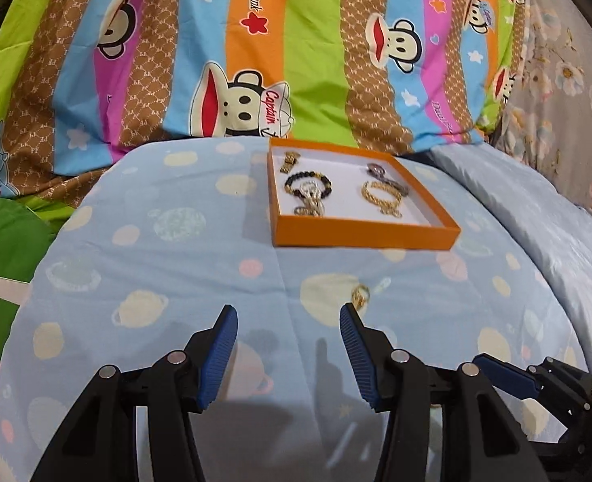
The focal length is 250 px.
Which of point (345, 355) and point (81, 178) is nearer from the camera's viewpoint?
point (345, 355)

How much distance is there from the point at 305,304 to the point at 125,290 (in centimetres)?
13.8

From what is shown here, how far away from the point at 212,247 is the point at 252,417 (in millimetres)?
140

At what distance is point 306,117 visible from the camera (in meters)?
0.491

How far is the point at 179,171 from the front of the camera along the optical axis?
0.291m

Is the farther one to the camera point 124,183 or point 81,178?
point 81,178

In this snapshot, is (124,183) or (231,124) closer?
(124,183)

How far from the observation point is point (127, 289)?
0.511 ft

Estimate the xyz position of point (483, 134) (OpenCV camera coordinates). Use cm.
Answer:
(78.0, -43.8, 74.1)

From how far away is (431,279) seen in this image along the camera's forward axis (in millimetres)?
213

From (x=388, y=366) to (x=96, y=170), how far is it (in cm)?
56.9

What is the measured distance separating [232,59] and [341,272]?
0.460m

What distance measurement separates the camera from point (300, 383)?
0.133 meters

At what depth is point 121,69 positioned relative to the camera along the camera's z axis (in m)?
0.354

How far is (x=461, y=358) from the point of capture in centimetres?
15.1

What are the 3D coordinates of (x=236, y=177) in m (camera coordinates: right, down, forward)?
(-0.073, -0.079, 0.296)

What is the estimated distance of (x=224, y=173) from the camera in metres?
0.300
